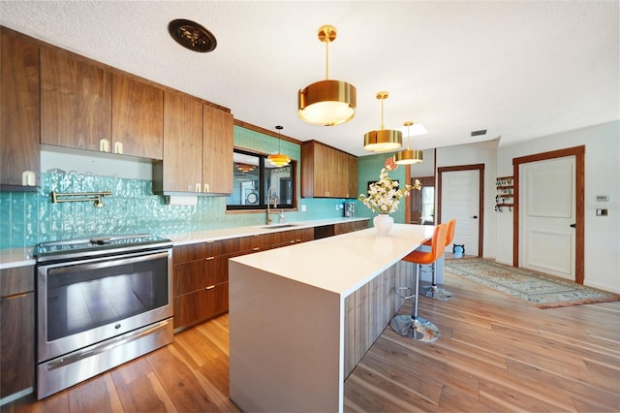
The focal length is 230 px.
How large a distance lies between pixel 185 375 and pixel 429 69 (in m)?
3.12

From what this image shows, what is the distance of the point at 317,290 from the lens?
1008 mm

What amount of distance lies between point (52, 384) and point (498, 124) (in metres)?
5.36

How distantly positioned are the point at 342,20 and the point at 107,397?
9.37 feet

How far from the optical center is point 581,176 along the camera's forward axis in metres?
3.58

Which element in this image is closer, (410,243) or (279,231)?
(410,243)

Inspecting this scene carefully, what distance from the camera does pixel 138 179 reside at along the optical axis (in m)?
2.41

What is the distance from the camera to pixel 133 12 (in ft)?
4.62

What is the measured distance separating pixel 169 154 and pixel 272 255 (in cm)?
167

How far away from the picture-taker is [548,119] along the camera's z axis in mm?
3195

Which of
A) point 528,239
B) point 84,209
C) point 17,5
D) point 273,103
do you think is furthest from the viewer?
point 528,239

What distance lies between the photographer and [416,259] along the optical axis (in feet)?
7.06

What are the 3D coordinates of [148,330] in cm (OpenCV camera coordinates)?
(-135, 103, 192)

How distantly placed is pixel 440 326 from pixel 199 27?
329cm

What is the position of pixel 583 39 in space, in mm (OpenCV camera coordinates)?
(1923, -1174, 1615)

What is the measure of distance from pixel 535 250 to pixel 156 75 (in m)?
6.30

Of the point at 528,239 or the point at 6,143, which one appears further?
the point at 528,239

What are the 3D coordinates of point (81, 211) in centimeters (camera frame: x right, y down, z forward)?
(-204, 5, 206)

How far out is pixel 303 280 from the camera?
1083mm

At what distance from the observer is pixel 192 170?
2.56 meters

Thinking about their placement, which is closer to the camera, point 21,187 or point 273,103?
point 21,187

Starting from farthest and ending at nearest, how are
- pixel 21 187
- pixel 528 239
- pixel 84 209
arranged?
pixel 528 239
pixel 84 209
pixel 21 187

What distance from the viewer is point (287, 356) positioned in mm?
1150
